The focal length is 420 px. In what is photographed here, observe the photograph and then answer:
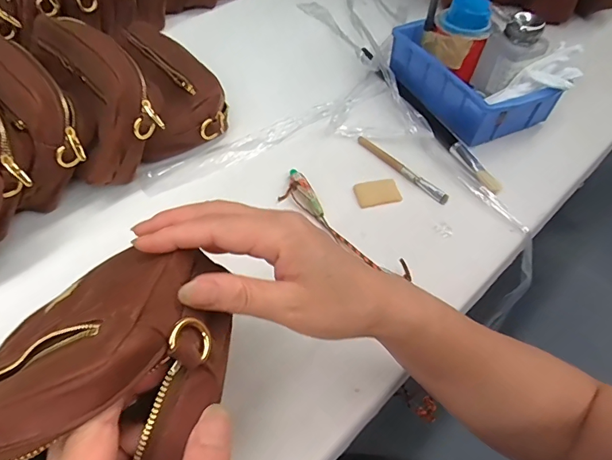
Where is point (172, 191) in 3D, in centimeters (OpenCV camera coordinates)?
(-14.5, -4.2, 45.8)

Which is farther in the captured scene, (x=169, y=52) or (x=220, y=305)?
(x=169, y=52)

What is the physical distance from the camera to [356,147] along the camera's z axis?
1.666 ft

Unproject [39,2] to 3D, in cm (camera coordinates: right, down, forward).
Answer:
(-32.1, -27.4, 51.0)

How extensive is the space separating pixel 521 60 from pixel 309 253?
0.418 metres

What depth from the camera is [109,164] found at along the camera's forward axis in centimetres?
41.3

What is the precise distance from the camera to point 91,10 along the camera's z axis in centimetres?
55.2

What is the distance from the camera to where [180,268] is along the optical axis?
22.0 centimetres

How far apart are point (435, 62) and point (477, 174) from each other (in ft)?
0.504

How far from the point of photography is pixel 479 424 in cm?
30.9

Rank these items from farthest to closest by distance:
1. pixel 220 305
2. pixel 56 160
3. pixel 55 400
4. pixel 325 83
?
pixel 325 83 → pixel 56 160 → pixel 220 305 → pixel 55 400

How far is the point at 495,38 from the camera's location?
1.681 ft

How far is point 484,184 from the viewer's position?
1.489 ft

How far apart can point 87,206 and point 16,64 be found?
0.144m

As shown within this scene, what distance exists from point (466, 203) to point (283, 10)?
1.629 ft

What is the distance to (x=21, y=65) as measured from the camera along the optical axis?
388 millimetres

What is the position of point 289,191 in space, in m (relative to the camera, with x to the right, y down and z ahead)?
(-0.018, -0.041, 0.453)

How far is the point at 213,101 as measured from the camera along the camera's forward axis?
46.9 centimetres

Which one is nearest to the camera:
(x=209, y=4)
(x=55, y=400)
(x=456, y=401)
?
(x=55, y=400)

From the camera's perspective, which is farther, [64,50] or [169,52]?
[169,52]

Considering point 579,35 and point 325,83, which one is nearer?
point 325,83

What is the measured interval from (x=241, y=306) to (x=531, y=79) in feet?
1.457

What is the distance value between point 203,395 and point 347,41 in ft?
1.892
